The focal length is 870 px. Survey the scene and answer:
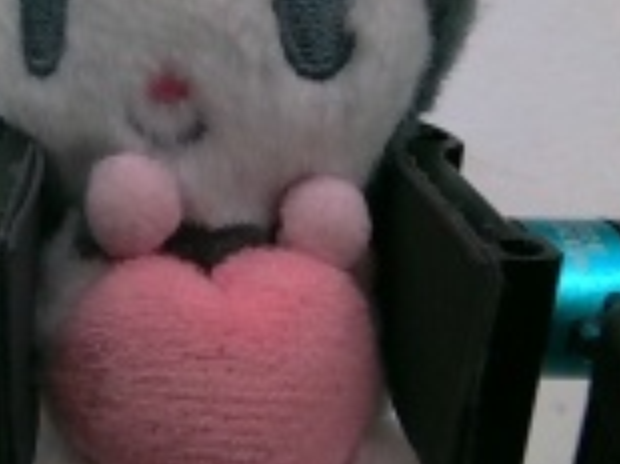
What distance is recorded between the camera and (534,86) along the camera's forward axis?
10.05 inches

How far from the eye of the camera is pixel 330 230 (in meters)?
0.088

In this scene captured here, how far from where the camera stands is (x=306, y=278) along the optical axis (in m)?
0.085

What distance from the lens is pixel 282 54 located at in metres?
0.082

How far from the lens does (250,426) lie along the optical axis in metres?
0.078

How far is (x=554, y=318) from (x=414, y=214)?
1.5 cm

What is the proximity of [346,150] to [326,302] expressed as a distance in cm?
1.6

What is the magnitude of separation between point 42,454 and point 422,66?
53 mm

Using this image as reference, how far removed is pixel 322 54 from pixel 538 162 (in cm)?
17.4

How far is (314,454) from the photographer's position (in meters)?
0.081

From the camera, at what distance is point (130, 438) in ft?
0.257

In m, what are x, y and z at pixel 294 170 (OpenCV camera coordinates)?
(-0.002, -0.006, 0.088)

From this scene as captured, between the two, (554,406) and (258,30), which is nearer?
(258,30)

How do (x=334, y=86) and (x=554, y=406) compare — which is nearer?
(x=334, y=86)

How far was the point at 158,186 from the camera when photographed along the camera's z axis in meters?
0.083

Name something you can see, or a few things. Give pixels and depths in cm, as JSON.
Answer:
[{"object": "plush doll", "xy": [210, 158], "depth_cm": 8.5}]

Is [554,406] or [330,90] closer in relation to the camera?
[330,90]

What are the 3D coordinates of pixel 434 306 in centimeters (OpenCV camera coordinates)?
(1.1, 0.7, 8.5)
